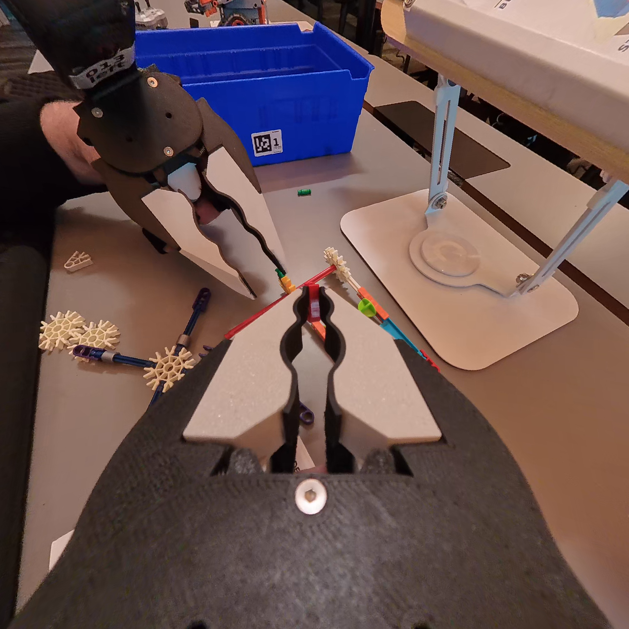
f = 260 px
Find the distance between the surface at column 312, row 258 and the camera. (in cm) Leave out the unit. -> 29.1
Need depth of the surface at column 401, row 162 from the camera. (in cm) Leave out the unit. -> 40.1
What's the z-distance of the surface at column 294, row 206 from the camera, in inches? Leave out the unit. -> 13.4
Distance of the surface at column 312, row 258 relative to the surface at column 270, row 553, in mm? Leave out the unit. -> 268
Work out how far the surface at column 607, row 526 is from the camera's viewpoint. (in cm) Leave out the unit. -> 17.1
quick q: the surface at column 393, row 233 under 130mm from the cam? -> No.
